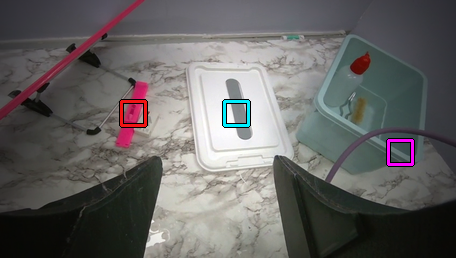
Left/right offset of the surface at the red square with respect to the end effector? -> left 0.191m
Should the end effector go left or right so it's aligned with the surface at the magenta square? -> right
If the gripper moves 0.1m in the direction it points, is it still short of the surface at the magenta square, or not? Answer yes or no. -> yes
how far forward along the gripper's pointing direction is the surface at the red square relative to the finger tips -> roughly 0.257m
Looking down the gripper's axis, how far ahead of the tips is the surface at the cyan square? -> roughly 0.293m
